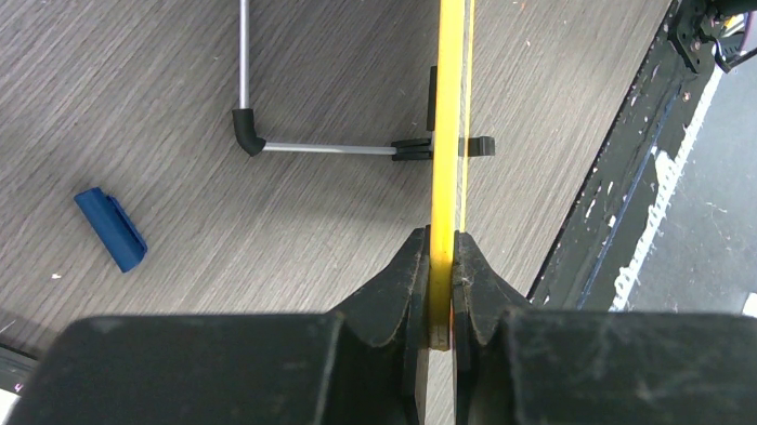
Operator: Quick question, how long is the blue marker cap? Tell me briefly.
Robot: Somewhere around 4.1 cm.
Operator: Which is nearer in depth, the blue marker cap or the thin yellow strip? Tell me briefly.
Robot: The thin yellow strip is closer.
Operator: Length of the straight line joining the blue marker cap at (x=111, y=228) and the thin yellow strip at (x=453, y=84)? Tell me briefly.
Robot: I'd say 19.6 cm.
